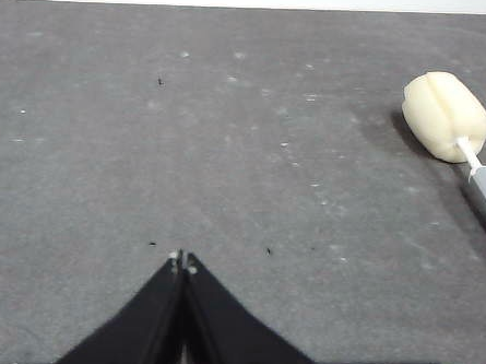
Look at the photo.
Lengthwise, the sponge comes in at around 8.1 centimeters.
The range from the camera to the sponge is 39.3 centimeters.
